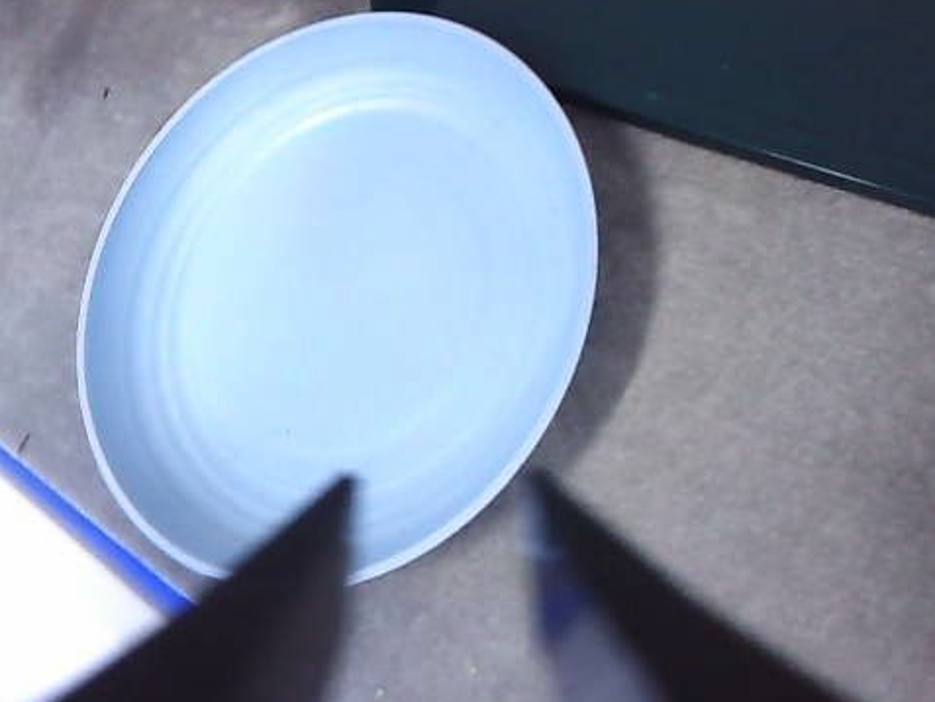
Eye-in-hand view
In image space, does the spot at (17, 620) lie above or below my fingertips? The spot at (17, 620) appears below the fingertips in the picture.
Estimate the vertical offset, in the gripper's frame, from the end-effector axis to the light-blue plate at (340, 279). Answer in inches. It's 1.6 inches down in the gripper's frame.
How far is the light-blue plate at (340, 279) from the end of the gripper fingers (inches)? 8.0 inches in a straight line.
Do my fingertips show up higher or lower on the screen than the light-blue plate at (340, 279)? In the camera image, the fingertips appear lower than the light-blue plate at (340, 279).
